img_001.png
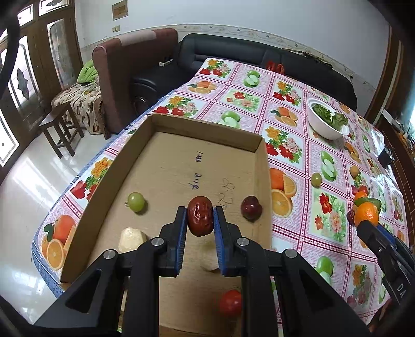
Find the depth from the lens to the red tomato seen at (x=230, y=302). approximately 11.2 cm
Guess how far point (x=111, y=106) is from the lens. approximately 114.1 cm
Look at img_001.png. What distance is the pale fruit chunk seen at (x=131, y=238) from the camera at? approximately 14.4 cm
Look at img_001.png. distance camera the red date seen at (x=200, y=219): approximately 11.0 cm
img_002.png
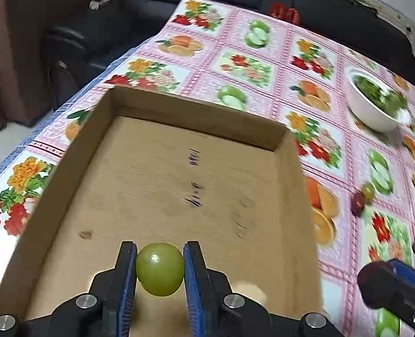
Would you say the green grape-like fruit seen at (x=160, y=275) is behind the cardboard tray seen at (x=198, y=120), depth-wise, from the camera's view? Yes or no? no
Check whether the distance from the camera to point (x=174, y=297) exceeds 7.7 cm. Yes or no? yes
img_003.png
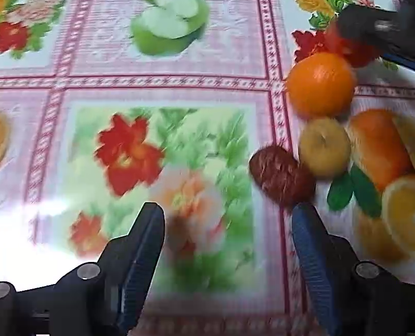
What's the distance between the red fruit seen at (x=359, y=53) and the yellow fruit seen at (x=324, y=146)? approximately 5.8 cm
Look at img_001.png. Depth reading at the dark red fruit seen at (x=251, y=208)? approximately 18.5 cm
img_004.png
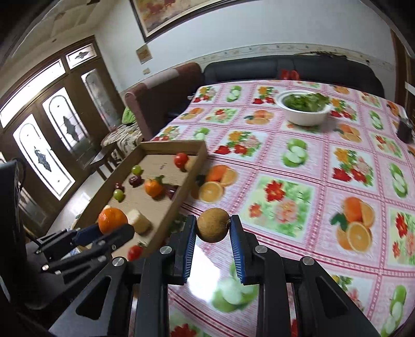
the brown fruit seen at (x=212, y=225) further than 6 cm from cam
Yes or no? yes
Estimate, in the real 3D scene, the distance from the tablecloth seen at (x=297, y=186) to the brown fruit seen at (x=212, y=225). approximately 17.7 cm
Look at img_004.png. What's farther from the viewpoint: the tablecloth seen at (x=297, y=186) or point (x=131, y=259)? the tablecloth seen at (x=297, y=186)
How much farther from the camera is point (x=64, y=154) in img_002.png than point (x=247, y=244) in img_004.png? 10.9 cm
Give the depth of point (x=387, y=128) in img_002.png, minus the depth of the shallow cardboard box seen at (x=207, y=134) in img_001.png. 11.5 cm
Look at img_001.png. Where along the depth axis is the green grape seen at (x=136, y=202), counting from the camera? approximately 18.2 cm
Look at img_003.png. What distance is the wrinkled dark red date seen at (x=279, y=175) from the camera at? approximately 13.6 cm
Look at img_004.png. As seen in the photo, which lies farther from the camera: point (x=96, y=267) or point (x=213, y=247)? point (x=213, y=247)
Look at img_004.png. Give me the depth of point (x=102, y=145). approximately 219.9 cm
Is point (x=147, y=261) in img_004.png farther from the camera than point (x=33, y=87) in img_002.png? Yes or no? no
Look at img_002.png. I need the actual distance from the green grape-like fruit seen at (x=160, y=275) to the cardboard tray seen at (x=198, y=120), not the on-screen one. approximately 21.2 cm
